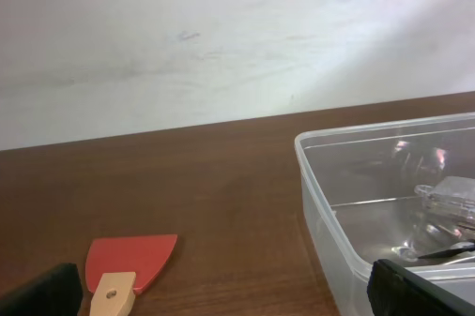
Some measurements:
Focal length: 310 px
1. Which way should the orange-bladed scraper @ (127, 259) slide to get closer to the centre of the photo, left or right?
right
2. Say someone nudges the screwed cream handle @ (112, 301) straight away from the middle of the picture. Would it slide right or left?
left
